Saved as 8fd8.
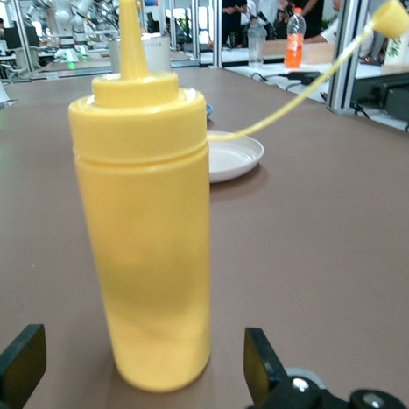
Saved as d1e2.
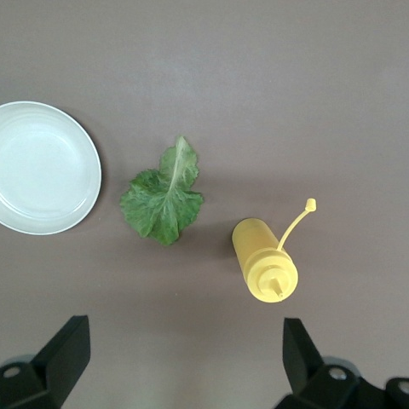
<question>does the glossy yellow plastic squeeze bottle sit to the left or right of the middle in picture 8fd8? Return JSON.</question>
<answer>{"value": "left"}</answer>
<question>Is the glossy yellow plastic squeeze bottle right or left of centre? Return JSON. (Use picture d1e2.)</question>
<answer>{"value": "right"}</answer>
